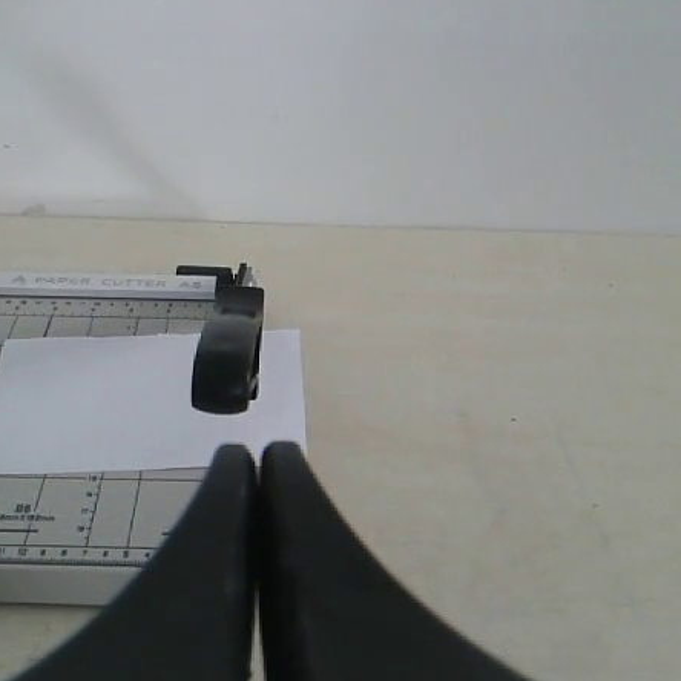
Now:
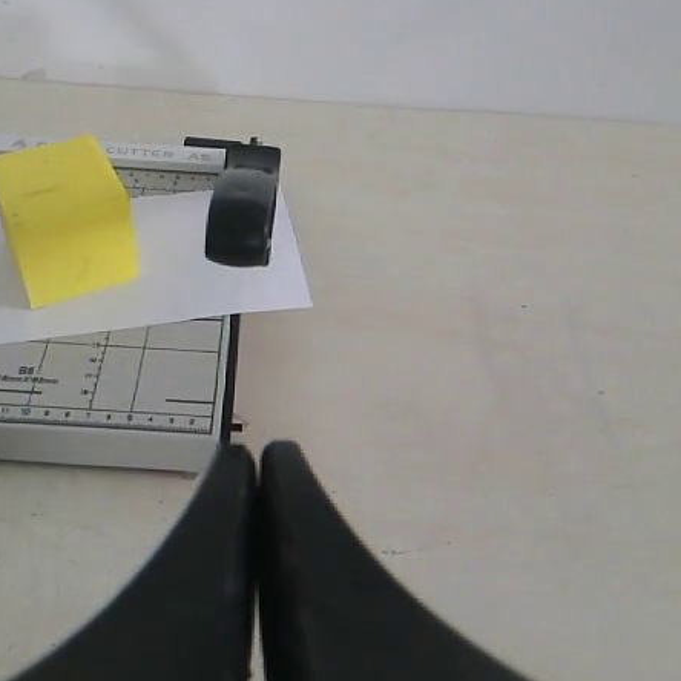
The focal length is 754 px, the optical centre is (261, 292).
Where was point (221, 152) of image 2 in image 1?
[212, 280]
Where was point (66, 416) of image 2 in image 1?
[63, 554]
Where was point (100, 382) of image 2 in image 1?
[96, 517]
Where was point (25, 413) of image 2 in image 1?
[22, 553]
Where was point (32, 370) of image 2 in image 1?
[29, 507]
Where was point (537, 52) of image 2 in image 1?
[507, 173]
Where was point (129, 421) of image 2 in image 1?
[125, 557]
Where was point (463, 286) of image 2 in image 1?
[453, 400]
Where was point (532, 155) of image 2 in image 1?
[511, 268]
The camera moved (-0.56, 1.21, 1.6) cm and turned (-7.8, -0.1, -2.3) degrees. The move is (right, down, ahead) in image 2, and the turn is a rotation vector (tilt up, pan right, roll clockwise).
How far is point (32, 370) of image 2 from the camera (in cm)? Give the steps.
In image 1: (29, 507)
Lens distortion: small
Corrected for the turn = (29, 507) rotated by (7.8, 0.1, 2.3) degrees = (31, 390)
Parallax in y = 390 - 370 = 20 px
Pixels from centre = 390 - 292 = 98 px
Depth = (focal length * move down - pixels from centre * move ahead) / parallax = (754 * 1.21 - 98 * 1.6) / 20 = (912.34 - 156.8) / 20 = 755.54 / 20 = 37.8 cm
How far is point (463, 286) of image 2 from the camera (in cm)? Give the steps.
In image 1: (453, 400)
Lens distortion: small
Corrected for the turn = (453, 400) rotated by (7.8, 0.1, 2.3) degrees = (450, 304)
Parallax in y = 304 - 286 = 18 px
Pixels from centre = 304 - 292 = 12 px
Depth = (focal length * move down - pixels from centre * move ahead) / parallax = (754 * 1.21 - 12 * 1.6) / 18 = (912.34 - 19.2) / 18 = 893.14 / 18 = 49.6 cm
